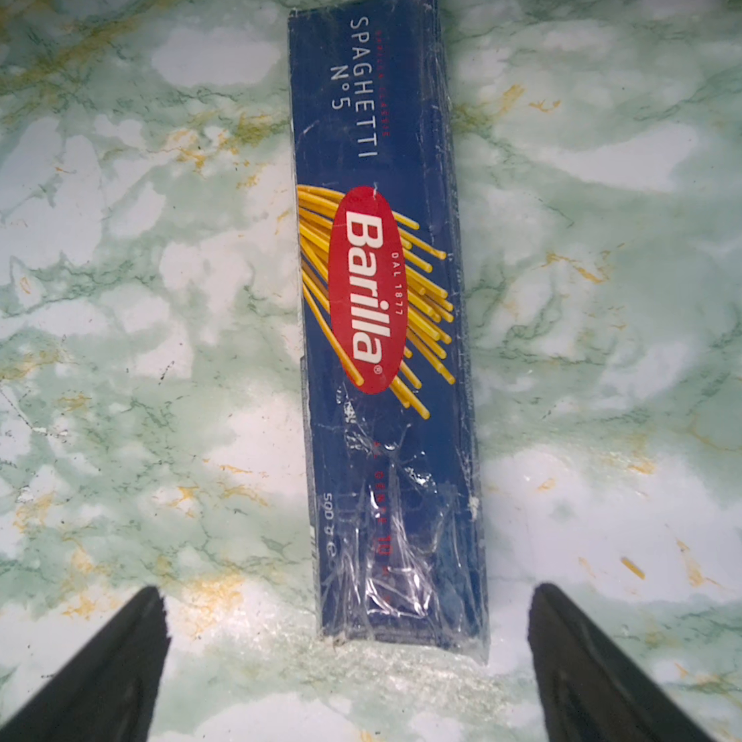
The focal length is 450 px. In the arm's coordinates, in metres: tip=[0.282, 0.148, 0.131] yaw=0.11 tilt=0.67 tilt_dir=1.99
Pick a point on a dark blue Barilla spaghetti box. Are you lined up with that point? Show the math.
Dark blue Barilla spaghetti box: pixel (387, 390)
Spot straight below the gripper: (389, 529)
Error right in the image ≈ 0.000 m
Error up in the image ≈ 0.049 m
Image right, in the arm's axes = (cos(yaw), sin(yaw)) = (cos(0.11), sin(0.11)) = (0.994, 0.110)
Image up, in the arm's axes = (-sin(yaw), cos(yaw)) = (-0.110, 0.994)
Move = error right * image right + error up * image up = 0.000 * (0.994, 0.110) + 0.049 * (-0.110, 0.994) = (-0.005, 0.049) m
New position = tip + move = (0.282, 0.148) + (-0.005, 0.049) = (0.277, 0.197) m
Length of the move = sqrt((-0.005)^2 + 0.049^2) = 0.049 m
Lined up (within 0.02 m)? 0.049 >= 0.02, so no
